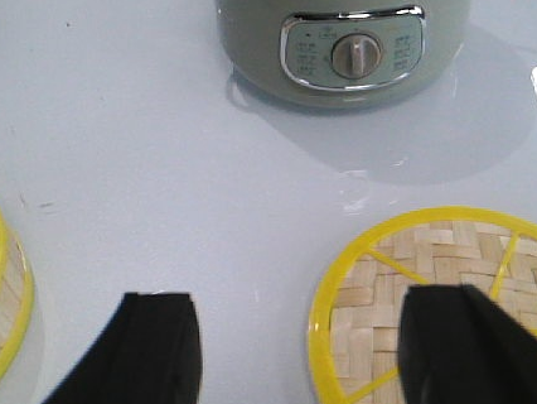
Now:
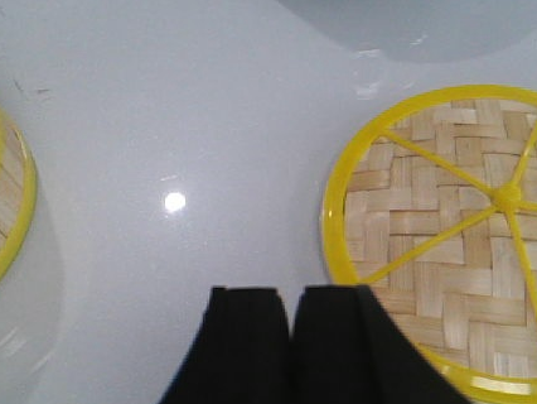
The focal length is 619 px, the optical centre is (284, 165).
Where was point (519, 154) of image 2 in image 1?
[494, 275]
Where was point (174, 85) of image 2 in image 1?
[171, 201]
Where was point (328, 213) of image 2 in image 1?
[314, 327]
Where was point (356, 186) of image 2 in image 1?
[341, 302]
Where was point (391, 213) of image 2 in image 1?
[375, 330]
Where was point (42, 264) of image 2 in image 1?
[33, 377]
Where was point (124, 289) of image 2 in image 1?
hidden
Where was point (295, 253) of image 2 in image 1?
[282, 368]
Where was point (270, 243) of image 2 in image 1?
[258, 357]
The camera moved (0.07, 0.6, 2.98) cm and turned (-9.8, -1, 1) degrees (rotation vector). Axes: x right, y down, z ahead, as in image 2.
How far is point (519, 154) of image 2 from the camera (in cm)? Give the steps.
Match in image 1: (494, 275)
Lens distortion: small
Without the rotation = (494, 275) rotated by (9.8, 1, -1) degrees = (504, 165)
Shift in x = 504 - 519 = -15 px
Pixels from centre = 504 - 284 = 220 px
Depth = (focal length × move right - pixels from centre × move ahead) / shift = (619 × 0.07 - 220 × 2.98) / (-15) = (43.33 - 655.6) / (-15) = -612.27 / (-15) = 40.8 cm
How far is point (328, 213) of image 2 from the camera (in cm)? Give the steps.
Match in image 1: (314, 327)
Lens distortion: small
Without the rotation = (314, 327) rotated by (9.8, 1, -1) degrees = (326, 217)
Shift in y = 217 - 213 = 4 px, too small to triangulate
Depth ≈ 40.2 cm
